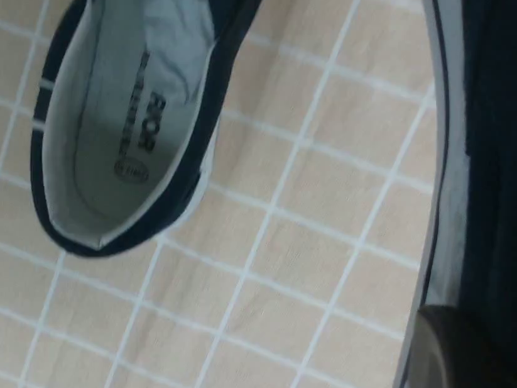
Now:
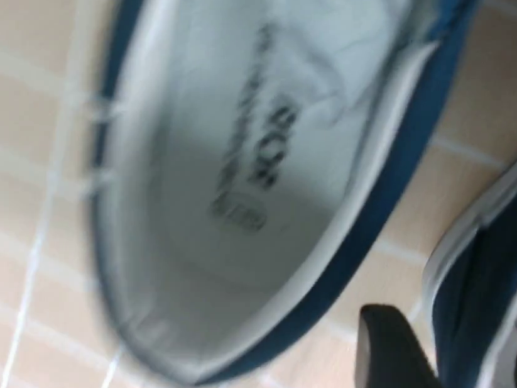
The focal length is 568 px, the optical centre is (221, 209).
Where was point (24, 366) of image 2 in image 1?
out of view
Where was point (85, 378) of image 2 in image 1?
[17, 340]
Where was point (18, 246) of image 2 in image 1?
out of view
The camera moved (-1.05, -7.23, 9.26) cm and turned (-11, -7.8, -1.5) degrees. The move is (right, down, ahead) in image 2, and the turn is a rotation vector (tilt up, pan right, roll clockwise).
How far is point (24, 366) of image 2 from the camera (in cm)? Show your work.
Same point in image 1: out of view, so can't triangulate
Depth by eye ≈ 27.9 cm
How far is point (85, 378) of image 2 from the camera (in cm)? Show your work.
Same point in image 1: (17, 340)
Lens distortion: small
Without the rotation = (17, 340) rotated by (11, 7.8, 1.5) degrees = (103, 222)
Disparity in y = 222 − 378 = -156 px
Pixels from centre = 222 − 209 = 13 px
Depth = (focal length × move down − pixels from centre × move ahead) ÷ disparity = (568 × (-7.23) − 13 × 9.26) ÷ (-156) = (-4106.64 − 120.38) ÷ (-156) = -4227.02 ÷ (-156) = 27.1 cm
